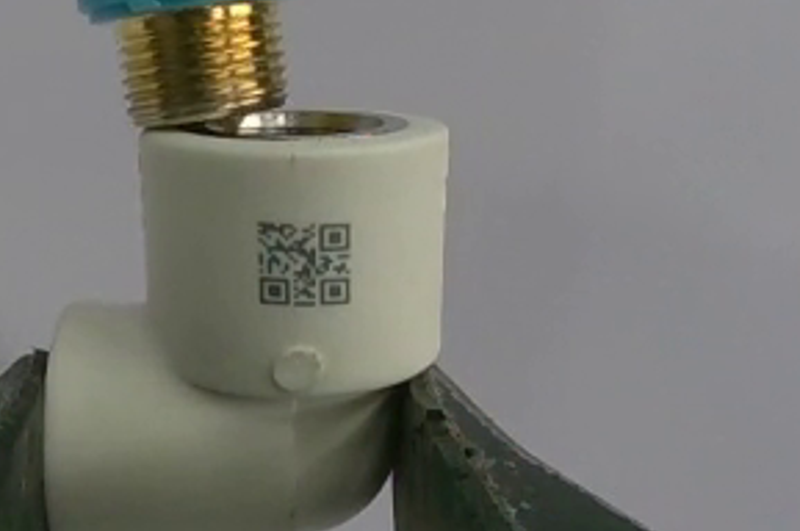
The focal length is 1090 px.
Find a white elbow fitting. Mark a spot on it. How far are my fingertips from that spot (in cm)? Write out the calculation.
Where the fingertips would meet: pixel (232, 383), depth ≈ 14.9 cm
White elbow fitting: pixel (220, 413), depth ≈ 12.6 cm
Ahead = object depth - fingertip depth = 12.6 - 14.9 = -2.3 cm
Right of the fingertips ≈ -0.1 cm
Down from the fingertips ≈ 0.1 cm
Total distance = √(ahead² + right² + down²) = √((-2.3)² + (-0.1)² + 0.1²) = 2.3 cm
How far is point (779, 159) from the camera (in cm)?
64.5
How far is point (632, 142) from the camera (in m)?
0.659
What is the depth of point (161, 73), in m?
0.128
